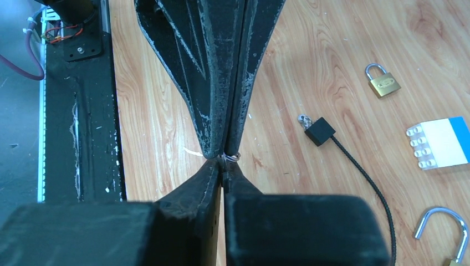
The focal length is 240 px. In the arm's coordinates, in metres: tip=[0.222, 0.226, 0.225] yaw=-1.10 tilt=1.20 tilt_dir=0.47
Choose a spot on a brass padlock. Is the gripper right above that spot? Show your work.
Brass padlock: pixel (384, 85)
Spot straight below the gripper: (223, 160)
Error right in the image ~ 0.240 m
Error up in the image ~ 0.155 m
Image right, in the arm's axes = (cos(yaw), sin(yaw)) = (cos(-1.10), sin(-1.10)) = (0.454, -0.891)
Image up, in the arm's axes = (-sin(yaw), cos(yaw)) = (0.891, 0.454)
Move = error right * image right + error up * image up = 0.240 * (0.454, -0.891) + 0.155 * (0.891, 0.454) = (0.247, -0.143) m
New position = tip + move = (0.222, 0.226) + (0.247, -0.143) = (0.469, 0.083) m
Length of the move = sqrt(0.247**2 + (-0.143)**2) = 0.285 m
Lined up (within 0.02 m)? 0.285 >= 0.02, so no
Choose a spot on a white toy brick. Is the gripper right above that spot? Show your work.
White toy brick: pixel (439, 137)
Spot straight below the gripper: (223, 160)
Error right in the image ~ 0.286 m
Error up in the image ~ 0.063 m
Image right, in the arm's axes = (cos(yaw), sin(yaw)) = (cos(-1.10), sin(-1.10)) = (0.454, -0.891)
Image up, in the arm's axes = (-sin(yaw), cos(yaw)) = (0.891, 0.454)
Move = error right * image right + error up * image up = 0.286 * (0.454, -0.891) + 0.063 * (0.891, 0.454) = (0.186, -0.226) m
New position = tip + move = (0.222, 0.226) + (0.186, -0.226) = (0.408, 0.000) m
Length of the move = sqrt(0.186**2 + (-0.226)**2) = 0.293 m
Lined up (within 0.02 m)? 0.293 >= 0.02, so no
